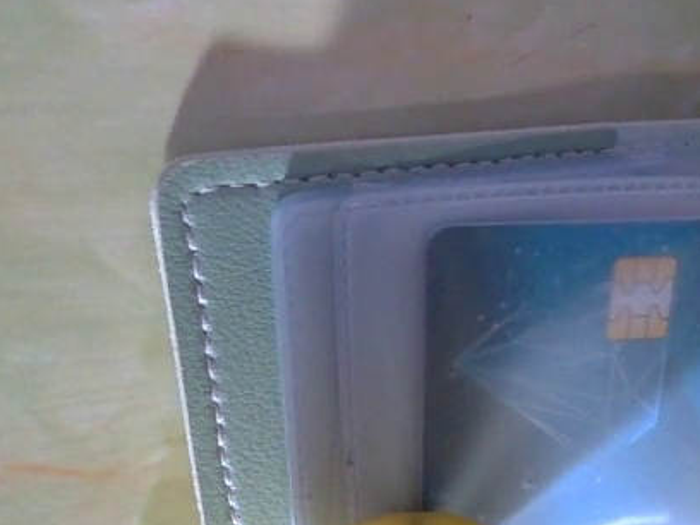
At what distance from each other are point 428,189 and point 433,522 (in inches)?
1.65

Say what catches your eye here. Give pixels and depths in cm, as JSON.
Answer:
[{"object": "card holder", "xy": [229, 383], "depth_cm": 8.0}]

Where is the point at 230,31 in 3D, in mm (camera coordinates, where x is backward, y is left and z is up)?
(-72, 12, 24)

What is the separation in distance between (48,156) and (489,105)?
0.166ft

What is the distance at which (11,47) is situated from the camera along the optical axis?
0.065 metres

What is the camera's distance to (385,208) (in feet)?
0.249

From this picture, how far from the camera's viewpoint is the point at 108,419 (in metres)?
0.079

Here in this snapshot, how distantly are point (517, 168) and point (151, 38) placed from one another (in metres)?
0.044

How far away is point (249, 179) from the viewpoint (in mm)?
74

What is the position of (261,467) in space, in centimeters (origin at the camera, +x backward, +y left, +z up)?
(-8.4, 1.1, -2.5)

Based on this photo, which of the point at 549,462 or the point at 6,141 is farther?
the point at 549,462

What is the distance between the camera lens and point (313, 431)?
0.269 feet

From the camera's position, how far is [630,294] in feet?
0.268

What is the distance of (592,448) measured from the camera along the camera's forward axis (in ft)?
0.290

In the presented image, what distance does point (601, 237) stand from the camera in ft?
0.260

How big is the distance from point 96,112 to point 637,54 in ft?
0.228

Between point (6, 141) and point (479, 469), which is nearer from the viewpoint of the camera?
point (6, 141)
